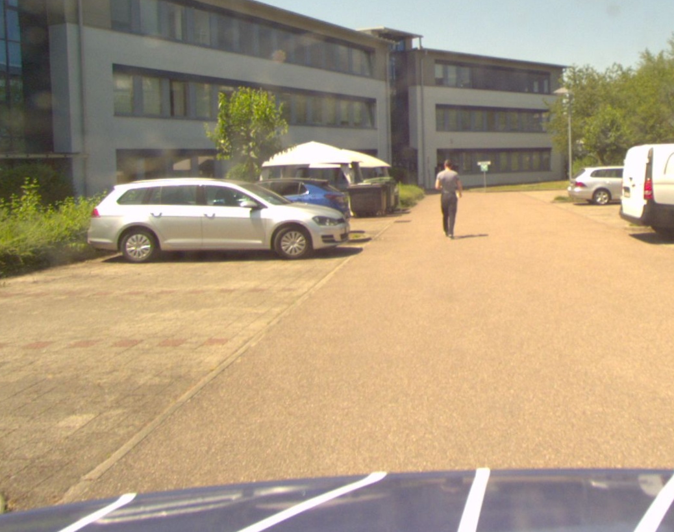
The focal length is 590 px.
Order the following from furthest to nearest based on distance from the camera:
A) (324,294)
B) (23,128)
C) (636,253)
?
(23,128), (636,253), (324,294)

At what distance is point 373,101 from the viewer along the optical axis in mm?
36756

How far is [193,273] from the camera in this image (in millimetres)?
11169

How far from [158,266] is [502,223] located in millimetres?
9114

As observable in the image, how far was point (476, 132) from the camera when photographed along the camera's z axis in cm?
4254

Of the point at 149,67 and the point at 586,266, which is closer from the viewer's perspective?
the point at 586,266

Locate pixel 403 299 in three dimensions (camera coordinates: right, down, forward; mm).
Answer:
(925, 432, 7850)

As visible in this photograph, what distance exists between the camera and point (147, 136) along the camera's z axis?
25.4m

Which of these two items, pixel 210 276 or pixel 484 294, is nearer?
pixel 484 294

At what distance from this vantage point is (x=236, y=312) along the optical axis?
7.93 m

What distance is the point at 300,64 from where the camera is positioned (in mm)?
31638

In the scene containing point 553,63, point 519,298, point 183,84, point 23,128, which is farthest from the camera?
point 553,63

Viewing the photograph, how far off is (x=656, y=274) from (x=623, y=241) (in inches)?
150

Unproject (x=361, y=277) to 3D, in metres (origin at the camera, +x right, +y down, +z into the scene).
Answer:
(0.48, 0.17, 9.67)

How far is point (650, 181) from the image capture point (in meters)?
9.69

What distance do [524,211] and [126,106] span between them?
15.8 metres

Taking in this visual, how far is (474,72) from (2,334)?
39.8 metres

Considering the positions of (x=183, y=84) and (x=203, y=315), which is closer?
(x=203, y=315)

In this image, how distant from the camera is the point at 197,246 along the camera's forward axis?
11.3 m

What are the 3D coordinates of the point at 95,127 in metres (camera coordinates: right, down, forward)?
(-8.37, -5.16, 23.79)

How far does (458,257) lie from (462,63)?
34.2 meters

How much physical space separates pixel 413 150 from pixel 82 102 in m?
22.1

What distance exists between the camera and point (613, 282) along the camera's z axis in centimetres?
768
